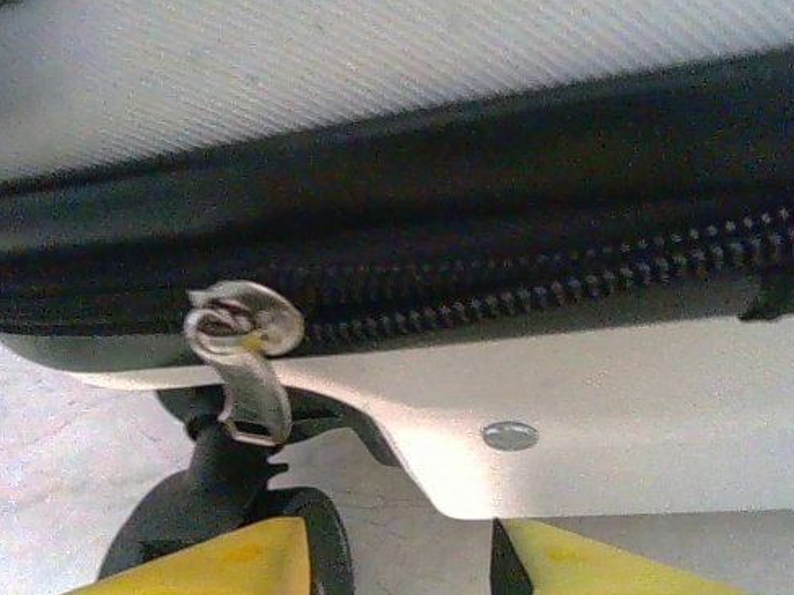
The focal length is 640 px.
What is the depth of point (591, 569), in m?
0.073
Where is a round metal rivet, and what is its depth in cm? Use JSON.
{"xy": [511, 436], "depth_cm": 11.8}
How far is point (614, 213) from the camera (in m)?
0.072
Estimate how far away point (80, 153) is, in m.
0.077
